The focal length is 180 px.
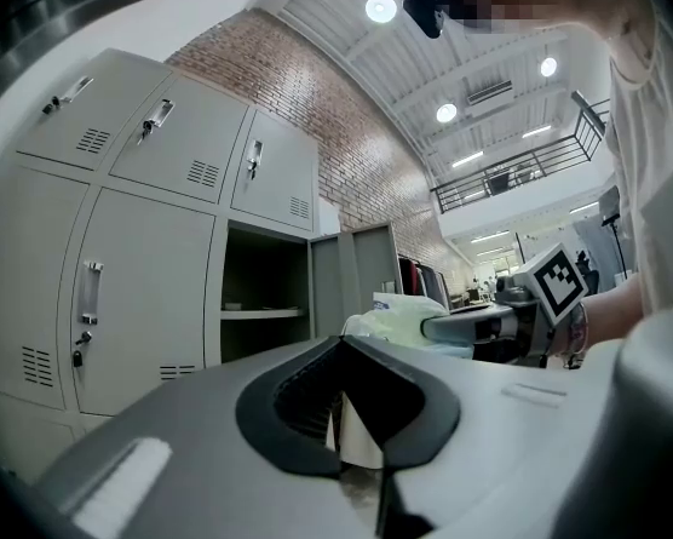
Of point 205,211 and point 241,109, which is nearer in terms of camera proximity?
point 205,211

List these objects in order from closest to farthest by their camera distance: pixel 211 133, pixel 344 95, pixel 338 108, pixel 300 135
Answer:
1. pixel 211 133
2. pixel 300 135
3. pixel 338 108
4. pixel 344 95

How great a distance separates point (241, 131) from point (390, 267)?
1.944ft

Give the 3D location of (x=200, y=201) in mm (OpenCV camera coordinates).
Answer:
(-307, -147, 337)

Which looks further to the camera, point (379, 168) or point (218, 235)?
point (379, 168)

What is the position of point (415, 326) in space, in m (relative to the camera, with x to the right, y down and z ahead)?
(0.097, 0.071, 0.212)

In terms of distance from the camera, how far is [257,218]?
44.1cm

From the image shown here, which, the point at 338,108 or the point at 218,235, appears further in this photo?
the point at 338,108

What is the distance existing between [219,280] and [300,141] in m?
0.600

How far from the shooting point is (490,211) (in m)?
3.494

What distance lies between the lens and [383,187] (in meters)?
2.158

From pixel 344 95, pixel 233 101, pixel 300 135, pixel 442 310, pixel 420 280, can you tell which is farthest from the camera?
pixel 344 95

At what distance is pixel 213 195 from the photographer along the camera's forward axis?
36.2cm

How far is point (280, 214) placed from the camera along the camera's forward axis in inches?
19.52

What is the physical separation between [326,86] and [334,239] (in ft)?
8.485

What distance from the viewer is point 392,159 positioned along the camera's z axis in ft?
9.059

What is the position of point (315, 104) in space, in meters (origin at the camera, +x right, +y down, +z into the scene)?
(-0.224, -1.697, 1.454)

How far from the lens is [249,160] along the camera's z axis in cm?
44.2

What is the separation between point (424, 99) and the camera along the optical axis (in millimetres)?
3100

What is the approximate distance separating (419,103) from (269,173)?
16.971 ft

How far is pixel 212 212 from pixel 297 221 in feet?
0.806

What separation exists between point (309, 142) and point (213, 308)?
0.700 meters

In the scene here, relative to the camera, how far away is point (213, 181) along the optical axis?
1.191 ft
